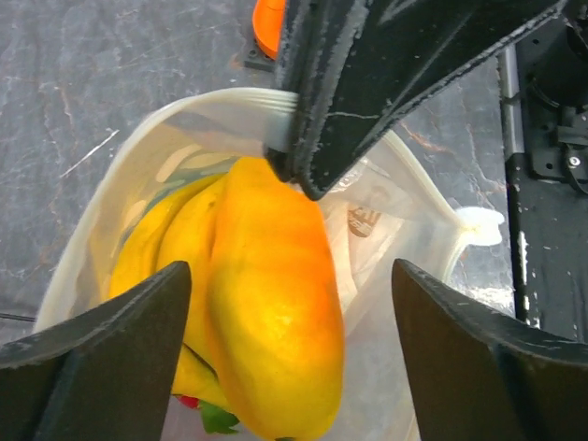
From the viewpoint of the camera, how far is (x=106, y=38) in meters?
0.427

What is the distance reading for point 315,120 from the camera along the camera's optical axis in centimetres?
7.8

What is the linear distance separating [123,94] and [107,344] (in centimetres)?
37.8

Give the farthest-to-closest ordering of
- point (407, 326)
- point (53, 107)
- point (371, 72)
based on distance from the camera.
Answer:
1. point (53, 107)
2. point (407, 326)
3. point (371, 72)

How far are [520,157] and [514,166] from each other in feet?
0.037

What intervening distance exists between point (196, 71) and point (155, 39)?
0.063m

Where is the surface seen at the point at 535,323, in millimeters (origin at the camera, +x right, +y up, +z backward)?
(195, -84, -324)

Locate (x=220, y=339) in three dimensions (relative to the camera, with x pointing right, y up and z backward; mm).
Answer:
(-26, -42, -141)

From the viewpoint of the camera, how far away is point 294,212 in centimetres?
16.1

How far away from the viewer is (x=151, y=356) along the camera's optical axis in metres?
0.107

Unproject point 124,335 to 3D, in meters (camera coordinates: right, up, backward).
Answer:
(-0.038, -0.026, -0.091)

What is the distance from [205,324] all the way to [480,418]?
0.340 ft

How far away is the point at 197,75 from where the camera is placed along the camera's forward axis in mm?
410

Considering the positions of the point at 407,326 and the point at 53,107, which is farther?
the point at 53,107

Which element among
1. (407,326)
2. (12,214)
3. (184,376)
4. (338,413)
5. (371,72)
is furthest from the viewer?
(12,214)

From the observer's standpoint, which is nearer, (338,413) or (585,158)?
(338,413)

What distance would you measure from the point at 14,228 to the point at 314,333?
0.344 metres

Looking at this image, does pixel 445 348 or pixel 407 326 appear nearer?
pixel 445 348

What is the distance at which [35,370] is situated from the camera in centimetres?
6.0

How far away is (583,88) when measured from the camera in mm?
346

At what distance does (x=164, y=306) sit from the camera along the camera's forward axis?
0.118 meters

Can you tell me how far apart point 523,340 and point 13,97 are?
1.596 ft

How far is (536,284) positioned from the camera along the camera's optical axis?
1.099ft
